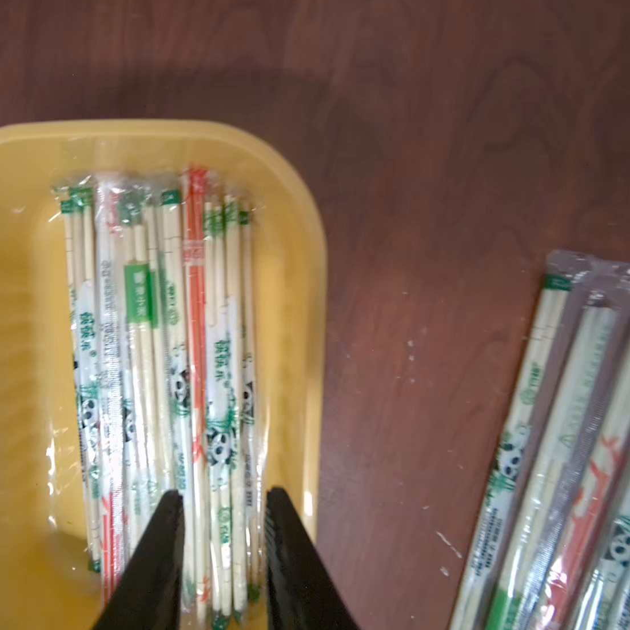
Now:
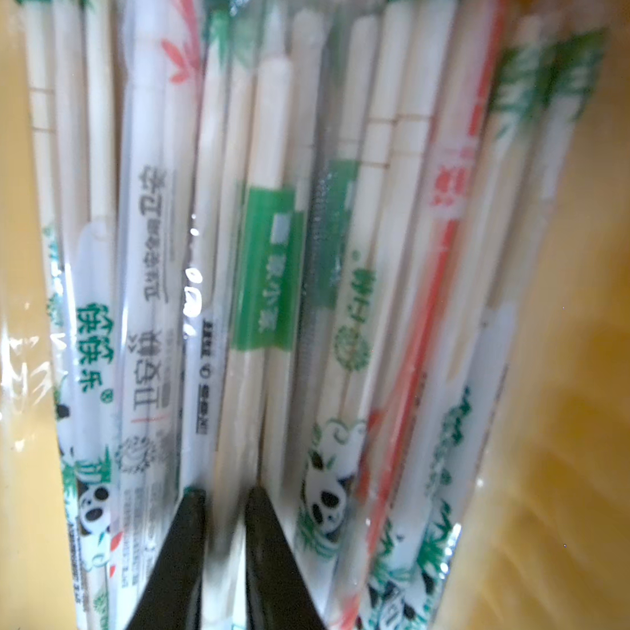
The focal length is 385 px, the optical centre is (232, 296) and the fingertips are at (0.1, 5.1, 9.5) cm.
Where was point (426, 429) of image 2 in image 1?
[209, 349]
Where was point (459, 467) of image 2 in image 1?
[232, 369]
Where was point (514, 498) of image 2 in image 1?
[278, 392]
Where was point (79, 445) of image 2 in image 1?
[82, 378]
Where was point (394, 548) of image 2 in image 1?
[210, 408]
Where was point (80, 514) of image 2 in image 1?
[82, 415]
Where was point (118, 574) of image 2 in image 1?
[100, 448]
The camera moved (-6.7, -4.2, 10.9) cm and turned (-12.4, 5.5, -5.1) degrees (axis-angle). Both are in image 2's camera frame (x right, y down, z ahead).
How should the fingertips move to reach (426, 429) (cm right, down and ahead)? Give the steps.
Match in image 1: (209, 349)
Lens distortion: small
Without the rotation = (209, 349) rotated by (12.4, -5.5, 5.1) degrees = (171, 262)
Disparity in x = 171 - 426 = -255 px
Pixels from centre = 171 - 232 = -61 px
Depth = (focal length · move right - pixels from centre · move ahead) / disparity = (385 · (-6.7) - (-61) · 10.9) / (-255) = (-2579.5 - (-664.9)) / (-255) = -1914.6 / (-255) = 7.5 cm
Right of the camera ≈ 3.8 cm
Down from the camera ≈ 2.4 cm
From the fingertips = (right, down, depth) - fingertips = (3.8, 2.4, 7.5) - (0.1, 5.1, 9.5) = (3.7, -2.7, -2.0) cm
Between the fingers? no
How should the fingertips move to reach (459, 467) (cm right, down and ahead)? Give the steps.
Match in image 1: (232, 369)
Lens distortion: small
Without the rotation = (232, 369) rotated by (12.4, -5.5, 5.1) degrees = (192, 283)
Disparity in x = 192 - 459 = -267 px
Pixels from centre = 192 - 232 = -40 px
Depth = (focal length · move right - pixels from centre · move ahead) / disparity = (385 · (-6.7) - (-40) · 10.9) / (-267) = (-2579.5 - (-436)) / (-267) = -2143.5 / (-267) = 8.0 cm
Right of the camera ≈ 4.7 cm
Down from the camera ≈ 3.3 cm
From the fingertips = (right, down, depth) - fingertips = (4.7, 3.3, 8.0) - (0.1, 5.1, 9.5) = (4.6, -1.8, -1.5) cm
Between the fingers? no
